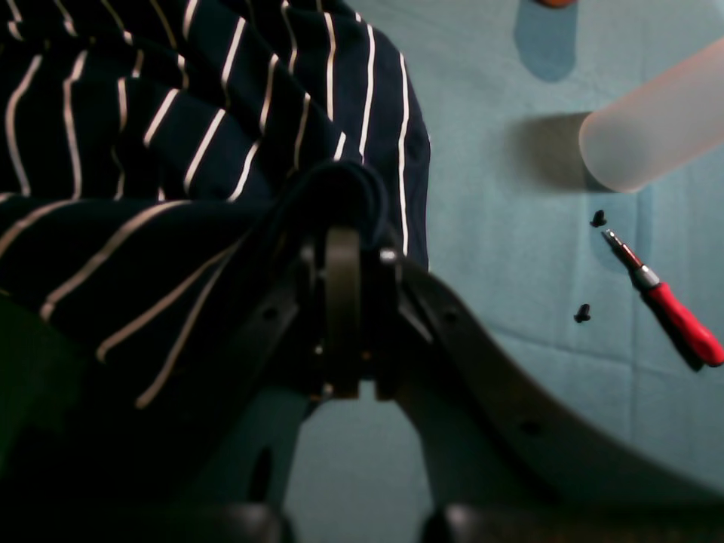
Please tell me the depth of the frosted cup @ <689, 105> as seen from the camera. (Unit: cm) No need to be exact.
I'd estimate 30 centimeters.
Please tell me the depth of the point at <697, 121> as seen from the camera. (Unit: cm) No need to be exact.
I'd estimate 30 centimeters.
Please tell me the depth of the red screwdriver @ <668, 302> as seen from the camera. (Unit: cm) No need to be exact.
I'd estimate 36 centimeters.
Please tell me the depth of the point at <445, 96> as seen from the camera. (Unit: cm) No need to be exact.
I'd estimate 34 centimeters.
